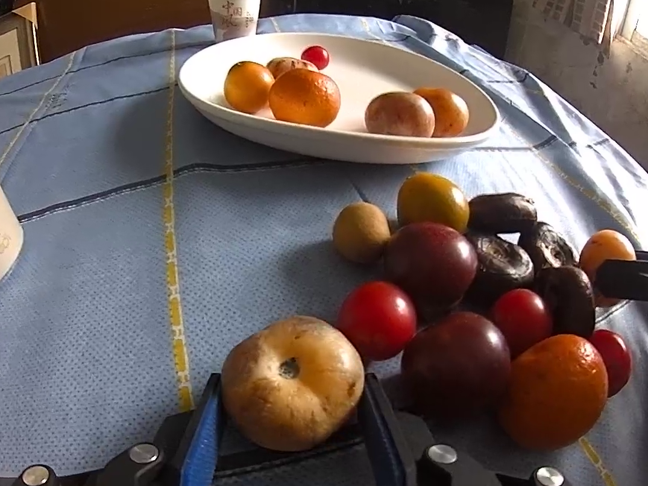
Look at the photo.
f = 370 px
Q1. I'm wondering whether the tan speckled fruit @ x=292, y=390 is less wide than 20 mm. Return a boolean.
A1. False

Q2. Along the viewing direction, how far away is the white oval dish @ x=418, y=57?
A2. 31.1 cm

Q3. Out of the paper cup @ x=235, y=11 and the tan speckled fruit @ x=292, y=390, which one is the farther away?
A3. The paper cup

